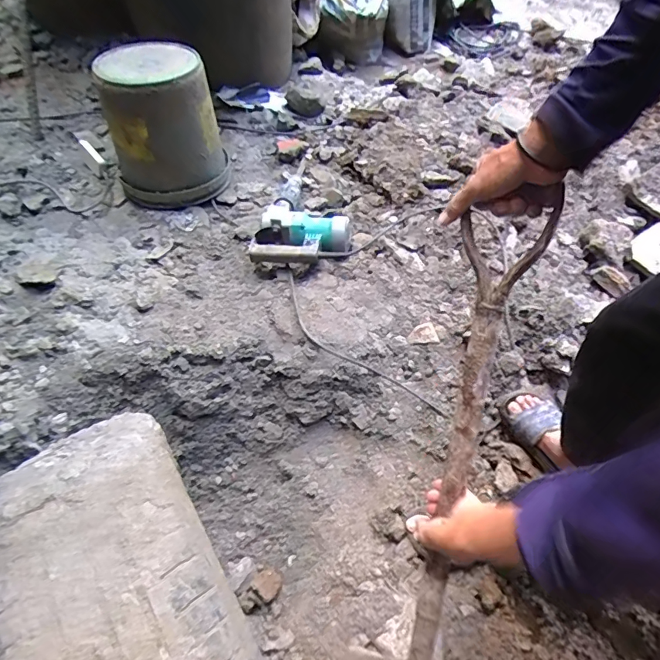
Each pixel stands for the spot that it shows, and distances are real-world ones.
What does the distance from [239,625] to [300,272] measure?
0.782 m

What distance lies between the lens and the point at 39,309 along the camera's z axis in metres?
0.960

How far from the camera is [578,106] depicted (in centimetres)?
45.5

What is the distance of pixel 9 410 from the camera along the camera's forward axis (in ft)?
2.833

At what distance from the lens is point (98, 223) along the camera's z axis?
1.200 m

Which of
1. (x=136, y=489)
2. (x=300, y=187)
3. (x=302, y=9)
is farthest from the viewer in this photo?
(x=302, y=9)

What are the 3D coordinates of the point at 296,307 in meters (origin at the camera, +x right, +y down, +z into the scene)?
(-0.076, -0.051, 1.027)

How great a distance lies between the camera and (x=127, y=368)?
956 millimetres

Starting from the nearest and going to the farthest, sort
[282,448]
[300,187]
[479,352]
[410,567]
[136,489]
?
[136,489] → [479,352] → [410,567] → [282,448] → [300,187]

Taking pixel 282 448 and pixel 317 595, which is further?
pixel 282 448

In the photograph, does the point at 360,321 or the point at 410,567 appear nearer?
the point at 410,567

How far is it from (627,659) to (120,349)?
1.039 m

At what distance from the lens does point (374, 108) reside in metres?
1.582

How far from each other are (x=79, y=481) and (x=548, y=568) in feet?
1.571

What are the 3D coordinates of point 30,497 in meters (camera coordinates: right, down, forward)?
(-0.334, 0.186, 0.507)

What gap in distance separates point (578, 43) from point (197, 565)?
255.7cm

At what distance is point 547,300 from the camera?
1.089m

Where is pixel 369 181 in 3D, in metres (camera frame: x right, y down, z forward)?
(0.116, -0.436, 1.340)

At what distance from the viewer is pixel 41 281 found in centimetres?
97.6

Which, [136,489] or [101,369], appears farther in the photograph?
[101,369]

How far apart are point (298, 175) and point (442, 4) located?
1188 mm

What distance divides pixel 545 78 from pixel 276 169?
1.242 meters

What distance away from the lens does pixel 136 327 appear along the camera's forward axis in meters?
0.980
